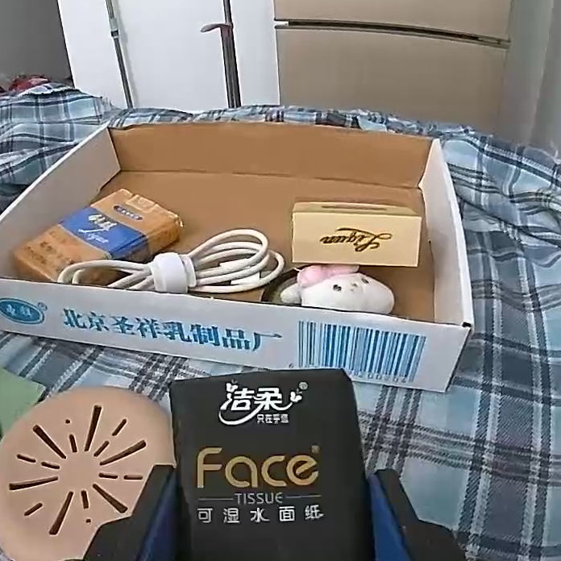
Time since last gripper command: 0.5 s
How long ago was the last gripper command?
0.5 seconds ago
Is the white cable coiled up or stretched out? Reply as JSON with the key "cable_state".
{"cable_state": "coiled"}
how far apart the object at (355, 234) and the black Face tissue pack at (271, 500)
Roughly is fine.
132 mm
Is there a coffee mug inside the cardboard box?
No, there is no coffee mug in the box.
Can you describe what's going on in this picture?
A shallow cardboard box sits on blue plaid fabric, holding an orange and blue packet, a coiled white cable, a small yellowish box and a little white plush figure. In front of it, a black pack of tissues is between the gripper's jaws, with a round pinkish-beige object with slots to the left.
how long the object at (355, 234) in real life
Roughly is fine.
57 mm
